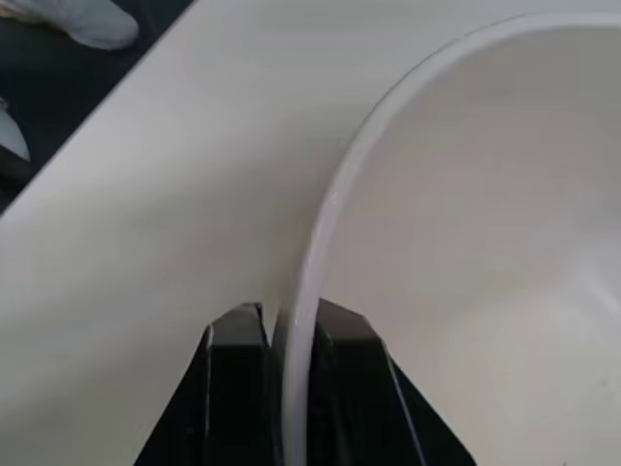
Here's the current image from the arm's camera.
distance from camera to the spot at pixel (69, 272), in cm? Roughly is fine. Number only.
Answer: 24
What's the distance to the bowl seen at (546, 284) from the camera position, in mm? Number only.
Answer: 147
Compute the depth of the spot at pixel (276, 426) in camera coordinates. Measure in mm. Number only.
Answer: 70
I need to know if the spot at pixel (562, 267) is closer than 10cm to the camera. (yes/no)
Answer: No
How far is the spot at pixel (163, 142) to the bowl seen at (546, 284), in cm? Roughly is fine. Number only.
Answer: 19
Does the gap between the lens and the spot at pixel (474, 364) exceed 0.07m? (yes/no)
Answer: Yes
